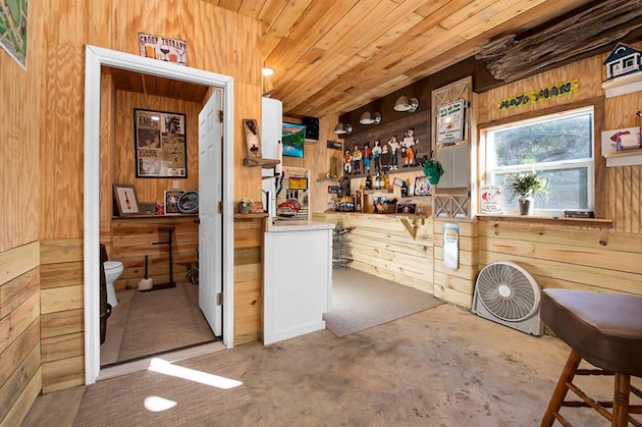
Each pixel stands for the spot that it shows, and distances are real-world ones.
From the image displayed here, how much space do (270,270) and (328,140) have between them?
3300mm

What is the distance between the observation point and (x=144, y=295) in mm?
3382

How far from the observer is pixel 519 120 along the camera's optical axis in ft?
8.70

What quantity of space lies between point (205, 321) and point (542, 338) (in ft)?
9.65

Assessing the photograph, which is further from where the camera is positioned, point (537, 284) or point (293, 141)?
point (293, 141)

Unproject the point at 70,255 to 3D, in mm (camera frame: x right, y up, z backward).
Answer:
(-1515, -253, -1709)

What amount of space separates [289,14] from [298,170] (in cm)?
200

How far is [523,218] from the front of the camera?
8.50 ft

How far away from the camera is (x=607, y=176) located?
2.15 m

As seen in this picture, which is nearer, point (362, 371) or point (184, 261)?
point (362, 371)

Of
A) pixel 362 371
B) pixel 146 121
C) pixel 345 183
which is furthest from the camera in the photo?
pixel 345 183

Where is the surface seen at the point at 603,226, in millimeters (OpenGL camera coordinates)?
(2138, -101, -2169)

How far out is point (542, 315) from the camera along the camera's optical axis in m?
1.27

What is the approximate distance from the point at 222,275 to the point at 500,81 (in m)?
3.09

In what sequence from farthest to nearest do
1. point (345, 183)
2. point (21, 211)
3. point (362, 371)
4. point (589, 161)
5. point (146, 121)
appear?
point (345, 183) > point (146, 121) > point (589, 161) > point (362, 371) > point (21, 211)

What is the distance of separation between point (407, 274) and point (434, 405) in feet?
7.36

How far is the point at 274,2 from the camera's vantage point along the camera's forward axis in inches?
81.9

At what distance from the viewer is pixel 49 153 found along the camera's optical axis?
166 centimetres

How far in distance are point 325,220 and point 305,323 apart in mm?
2845

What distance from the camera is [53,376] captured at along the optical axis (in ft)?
5.50

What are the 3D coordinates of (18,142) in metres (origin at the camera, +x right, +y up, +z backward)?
(-1.51, 0.36, -1.41)

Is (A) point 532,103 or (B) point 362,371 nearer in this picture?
(B) point 362,371

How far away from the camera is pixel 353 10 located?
2.19 m
